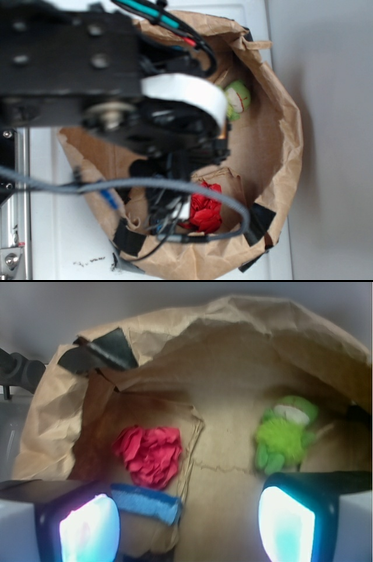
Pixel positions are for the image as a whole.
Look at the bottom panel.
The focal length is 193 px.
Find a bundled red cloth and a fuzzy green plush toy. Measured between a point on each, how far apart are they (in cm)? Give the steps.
Bundled red cloth: pixel (150, 454), depth ≈ 16.7 cm
Fuzzy green plush toy: pixel (282, 436), depth ≈ 15.9 cm
Difference across the image ≈ 11.3 cm
Depth difference = 16.7 - 15.9 = 0.8 cm
Total distance = √(difference across the image² + depth difference²) = √(11.3² + 0.8²) = 11.3 cm
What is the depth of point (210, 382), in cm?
19.2
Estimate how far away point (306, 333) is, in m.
0.116
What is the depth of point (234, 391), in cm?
19.4
